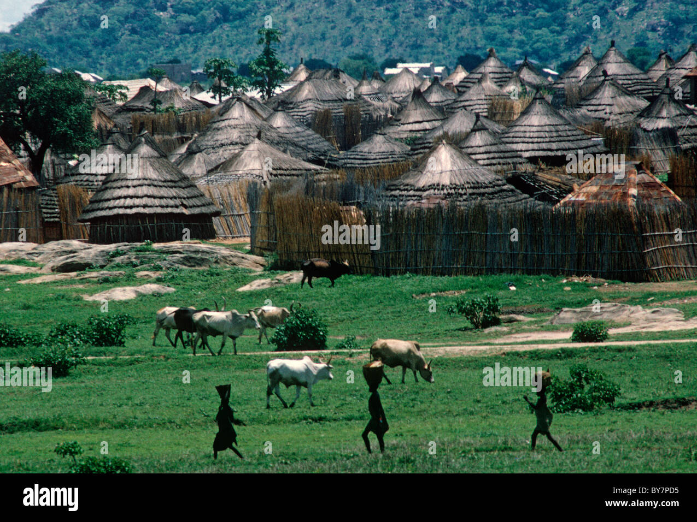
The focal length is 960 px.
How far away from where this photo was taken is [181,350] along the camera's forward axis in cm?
1720

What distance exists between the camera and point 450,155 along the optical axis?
93.7 feet

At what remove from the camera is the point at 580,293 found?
20.9 meters

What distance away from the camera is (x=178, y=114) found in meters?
61.3

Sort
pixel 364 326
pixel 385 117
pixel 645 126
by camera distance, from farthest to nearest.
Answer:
pixel 385 117 > pixel 645 126 > pixel 364 326

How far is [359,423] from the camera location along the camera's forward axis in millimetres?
11859

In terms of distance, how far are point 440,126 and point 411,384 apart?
2907cm

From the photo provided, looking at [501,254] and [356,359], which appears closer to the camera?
[356,359]

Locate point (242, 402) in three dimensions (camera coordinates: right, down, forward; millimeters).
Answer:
(-1403, 1879, 12730)

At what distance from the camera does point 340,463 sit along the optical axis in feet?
30.5

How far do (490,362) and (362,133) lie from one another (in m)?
42.9

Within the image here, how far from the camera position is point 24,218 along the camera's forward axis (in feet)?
103

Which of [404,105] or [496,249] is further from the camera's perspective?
[404,105]

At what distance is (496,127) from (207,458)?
33.6 metres

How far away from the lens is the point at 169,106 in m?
64.8

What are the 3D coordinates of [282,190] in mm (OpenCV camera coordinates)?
(-1980, -2119, 28646)

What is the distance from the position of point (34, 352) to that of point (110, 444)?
640 cm

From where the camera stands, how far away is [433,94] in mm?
62017

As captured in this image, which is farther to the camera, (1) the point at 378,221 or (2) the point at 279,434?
(1) the point at 378,221

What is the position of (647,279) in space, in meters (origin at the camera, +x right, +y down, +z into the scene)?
(6.87, 0.43, 21.97)

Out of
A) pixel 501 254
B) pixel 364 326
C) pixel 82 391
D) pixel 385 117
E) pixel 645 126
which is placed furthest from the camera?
pixel 385 117

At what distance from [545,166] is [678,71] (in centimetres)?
3634

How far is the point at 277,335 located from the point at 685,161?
20.2 meters
